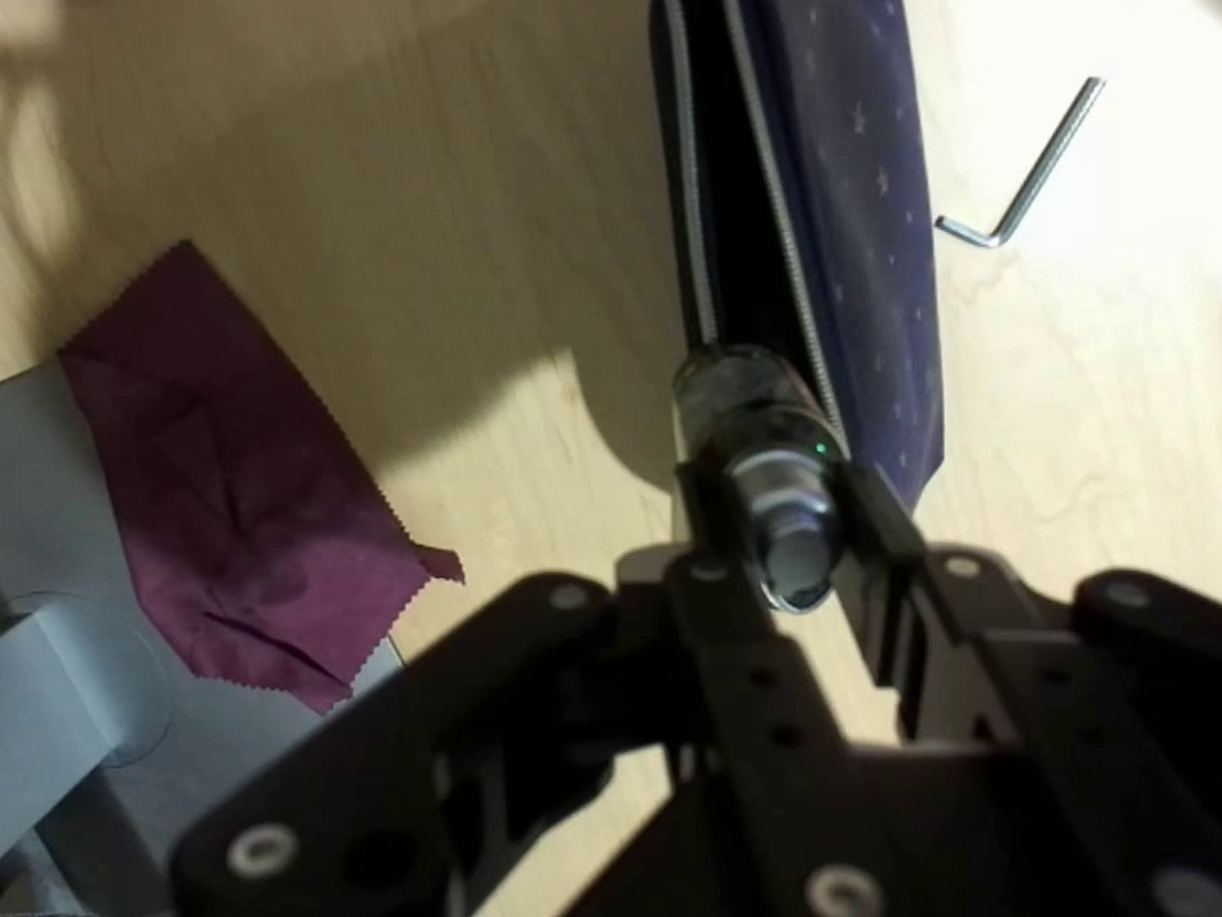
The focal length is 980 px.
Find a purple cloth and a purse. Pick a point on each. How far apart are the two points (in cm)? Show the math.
Purple cloth: at (276, 563), depth ≈ 37.6 cm
Purse: at (777, 23), depth ≈ 19.5 cm
Offset across the image ≈ 20.6 cm
Depth offset = 37.6 − 19.5 = 18.1 cm
Total distance = √(offset across the image² + depth offset²) = √(20.6² + 18.1²) = 27.4 cm
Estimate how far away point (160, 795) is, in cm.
42.9
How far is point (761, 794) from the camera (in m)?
0.080
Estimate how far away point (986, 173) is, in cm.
31.2
